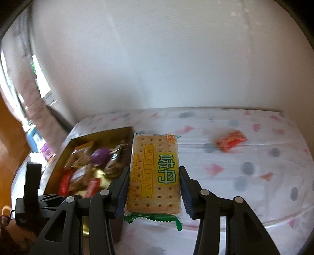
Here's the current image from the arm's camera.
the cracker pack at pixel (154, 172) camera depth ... 103 millimeters
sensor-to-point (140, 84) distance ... 375 millimeters
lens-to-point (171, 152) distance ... 117 millimeters
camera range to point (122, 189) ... 81 millimeters
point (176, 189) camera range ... 93 millimeters
